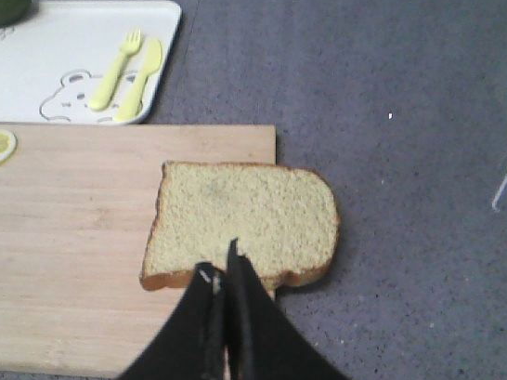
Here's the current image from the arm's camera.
| the wooden cutting board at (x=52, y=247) side-to-side offset from the fingertips (metres; count right as positive) | -0.134 |
| TCP approach offset of the wooden cutting board (metres) | 0.221 |
| TCP approach distance the thick greenish-tan bread (metres) | 0.213 |
| lateral move to align with the thick greenish-tan bread (metres; count right as positive) | +0.016 |
